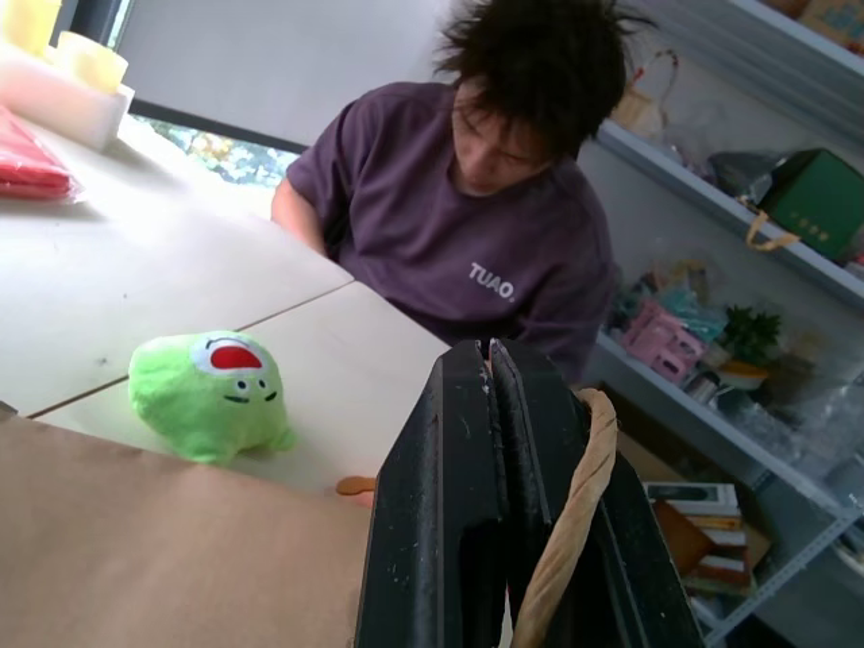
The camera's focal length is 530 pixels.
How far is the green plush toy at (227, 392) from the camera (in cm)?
28.7
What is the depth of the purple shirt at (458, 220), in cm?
87.8
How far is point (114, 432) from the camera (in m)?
0.276
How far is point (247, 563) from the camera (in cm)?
24.1
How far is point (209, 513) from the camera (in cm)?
25.2
